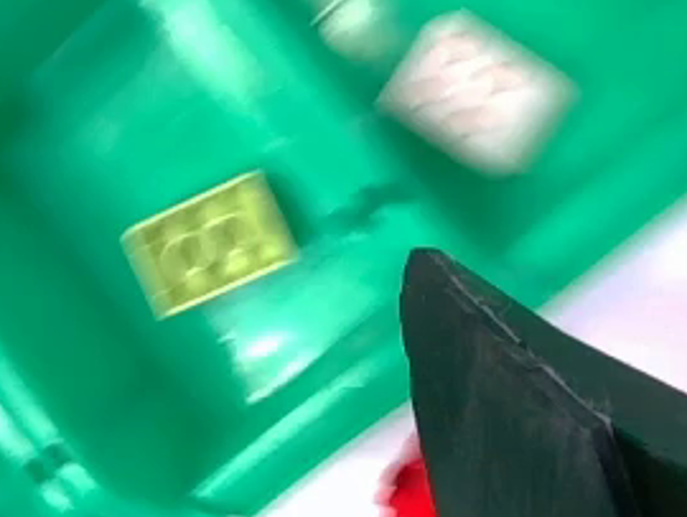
### depth from camera for the surface at (494, 1)
(in centimetres) No need to be exact.
32

### Who is nearer to the camera, the surface at (123, 283) or the white brick seen at (474, 87)?
white brick seen at (474, 87)

### What's the additional depth of the surface at (97, 350) compared with the surface at (558, 235) (centimetres)? No need to be exact.
4

### Is the surface at (113, 8) or the surface at (645, 390) the nearer one?
surface at (645, 390)

### From this vantage point, how far off is the surface at (566, 123) (centimetres)? No need to be exact.
32

